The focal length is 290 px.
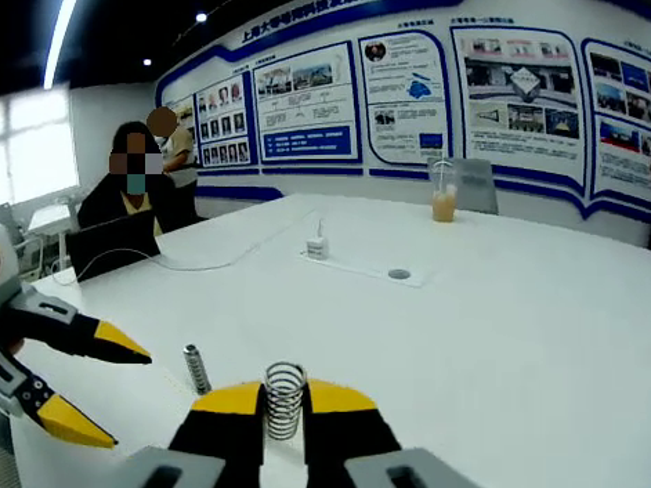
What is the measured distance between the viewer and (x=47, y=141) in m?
2.627

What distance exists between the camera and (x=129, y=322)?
0.356m

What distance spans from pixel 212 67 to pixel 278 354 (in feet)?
12.328

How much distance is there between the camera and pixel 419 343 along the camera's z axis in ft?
1.068

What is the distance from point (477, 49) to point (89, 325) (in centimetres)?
232.3

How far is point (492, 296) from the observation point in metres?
0.411

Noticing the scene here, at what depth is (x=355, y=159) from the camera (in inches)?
94.63

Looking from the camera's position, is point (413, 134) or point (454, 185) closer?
point (454, 185)

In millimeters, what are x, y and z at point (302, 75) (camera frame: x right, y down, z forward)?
(-172, -1556, 2363)

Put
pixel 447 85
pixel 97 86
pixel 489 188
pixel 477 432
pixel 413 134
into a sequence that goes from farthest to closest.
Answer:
pixel 97 86 > pixel 413 134 > pixel 447 85 > pixel 489 188 > pixel 477 432

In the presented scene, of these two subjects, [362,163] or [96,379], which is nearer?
[96,379]

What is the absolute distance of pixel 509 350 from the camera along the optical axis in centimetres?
28.9

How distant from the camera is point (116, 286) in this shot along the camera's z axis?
467 millimetres

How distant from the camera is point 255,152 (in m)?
3.032

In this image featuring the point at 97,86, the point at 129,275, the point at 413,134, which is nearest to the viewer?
the point at 129,275

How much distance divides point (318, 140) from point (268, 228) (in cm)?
195.1

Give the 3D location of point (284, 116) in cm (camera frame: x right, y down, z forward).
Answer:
(-38.0, -125.3, 265.2)

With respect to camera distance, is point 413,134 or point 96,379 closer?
point 96,379

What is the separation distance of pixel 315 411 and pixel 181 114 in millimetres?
4508

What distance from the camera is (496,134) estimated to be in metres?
1.670

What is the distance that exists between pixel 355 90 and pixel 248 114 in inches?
52.40

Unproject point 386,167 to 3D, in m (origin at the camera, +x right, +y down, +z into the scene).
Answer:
(0.502, -0.609, 2.270)

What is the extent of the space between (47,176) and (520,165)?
5581mm
